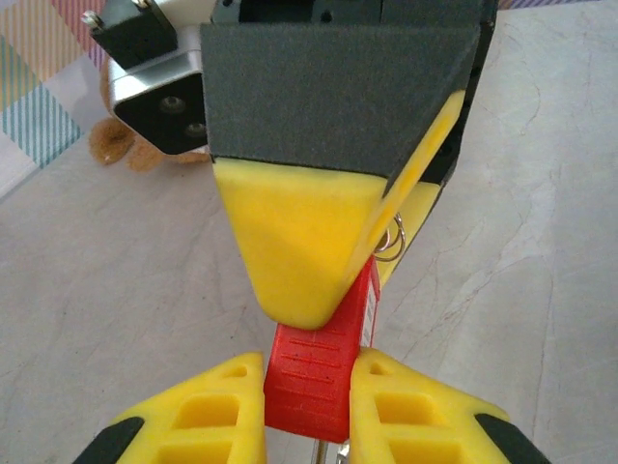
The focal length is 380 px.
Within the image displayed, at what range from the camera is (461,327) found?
226 millimetres

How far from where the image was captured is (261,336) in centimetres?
25.8

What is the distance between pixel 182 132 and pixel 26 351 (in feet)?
0.882

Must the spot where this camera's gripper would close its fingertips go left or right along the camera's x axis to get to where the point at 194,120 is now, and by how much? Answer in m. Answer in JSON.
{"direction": "left", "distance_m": 0.045}

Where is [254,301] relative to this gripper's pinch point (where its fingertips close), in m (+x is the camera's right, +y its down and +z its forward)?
(-0.037, 0.015, 0.187)

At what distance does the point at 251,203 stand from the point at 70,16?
2.183ft

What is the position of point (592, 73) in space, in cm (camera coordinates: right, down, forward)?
(26.8, -14.8, 34.8)

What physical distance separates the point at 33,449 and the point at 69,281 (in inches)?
5.82

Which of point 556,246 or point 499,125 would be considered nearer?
point 556,246

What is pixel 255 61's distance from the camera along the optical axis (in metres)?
0.076

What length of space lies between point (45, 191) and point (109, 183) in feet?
0.333

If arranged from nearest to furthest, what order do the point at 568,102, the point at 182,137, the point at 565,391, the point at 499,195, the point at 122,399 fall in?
the point at 182,137, the point at 565,391, the point at 122,399, the point at 499,195, the point at 568,102

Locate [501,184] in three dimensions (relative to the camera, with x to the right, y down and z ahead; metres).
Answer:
(0.153, -0.038, 0.290)

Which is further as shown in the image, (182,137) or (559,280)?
(559,280)

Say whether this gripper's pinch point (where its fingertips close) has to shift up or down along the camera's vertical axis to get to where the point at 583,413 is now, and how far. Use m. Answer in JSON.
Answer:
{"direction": "down", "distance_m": 0.052}

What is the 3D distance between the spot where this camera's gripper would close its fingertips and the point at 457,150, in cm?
9.3

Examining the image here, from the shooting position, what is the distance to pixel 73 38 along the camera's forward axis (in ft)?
1.850

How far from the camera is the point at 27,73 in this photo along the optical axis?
0.517m

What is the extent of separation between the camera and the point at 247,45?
7.6 centimetres

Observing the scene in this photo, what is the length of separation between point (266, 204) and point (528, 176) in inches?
11.12

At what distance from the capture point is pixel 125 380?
0.864ft

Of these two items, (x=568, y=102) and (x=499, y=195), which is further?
(x=568, y=102)

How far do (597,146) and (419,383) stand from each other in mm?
313

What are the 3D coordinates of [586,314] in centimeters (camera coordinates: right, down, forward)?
(15.9, 4.6, 21.1)

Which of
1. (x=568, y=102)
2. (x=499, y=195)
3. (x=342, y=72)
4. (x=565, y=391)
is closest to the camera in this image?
(x=342, y=72)

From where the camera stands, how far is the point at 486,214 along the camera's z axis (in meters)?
0.275

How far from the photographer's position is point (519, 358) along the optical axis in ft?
0.674
